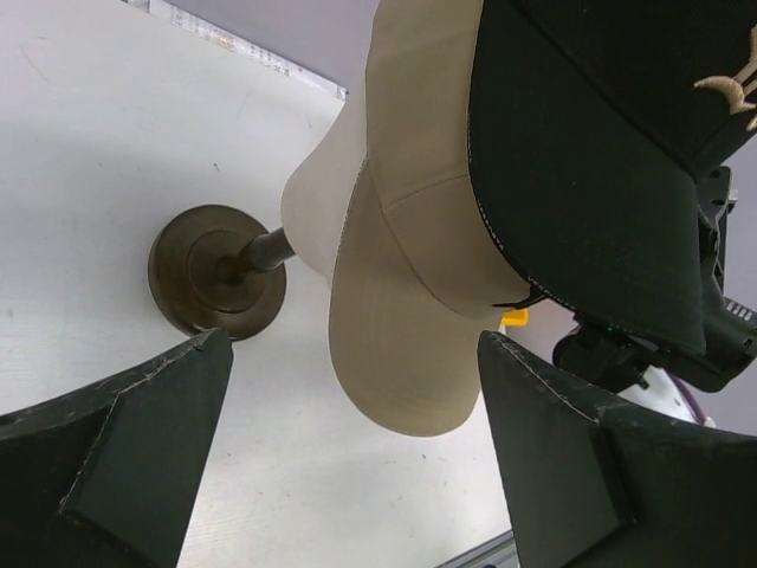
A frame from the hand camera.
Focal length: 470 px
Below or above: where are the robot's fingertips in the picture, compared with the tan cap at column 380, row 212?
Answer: below
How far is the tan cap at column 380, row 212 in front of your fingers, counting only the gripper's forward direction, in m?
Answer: 0.088
